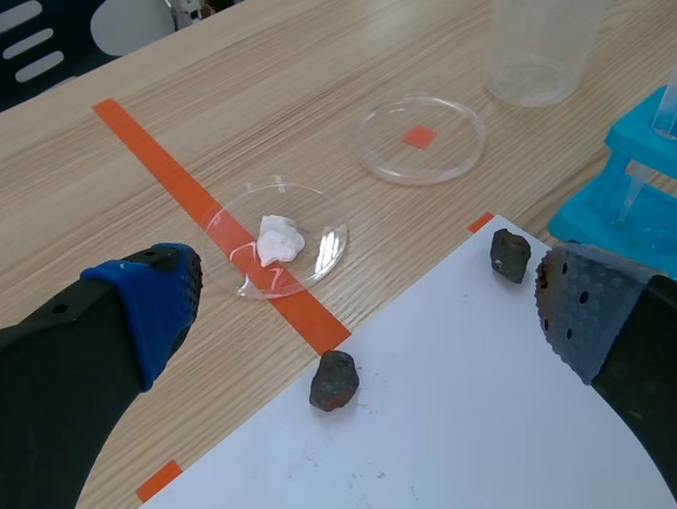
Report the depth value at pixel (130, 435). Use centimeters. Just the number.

21.2

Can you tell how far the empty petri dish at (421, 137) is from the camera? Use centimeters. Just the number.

32.8

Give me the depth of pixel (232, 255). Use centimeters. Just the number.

27.5

